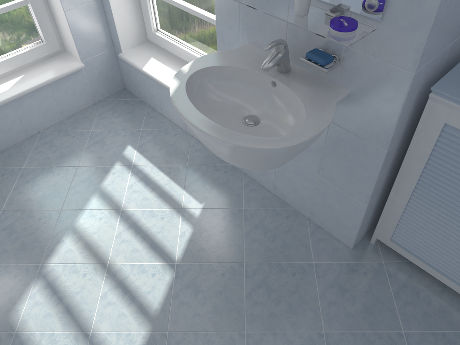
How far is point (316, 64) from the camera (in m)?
1.40
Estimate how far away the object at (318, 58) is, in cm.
139.7
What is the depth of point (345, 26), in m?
1.21
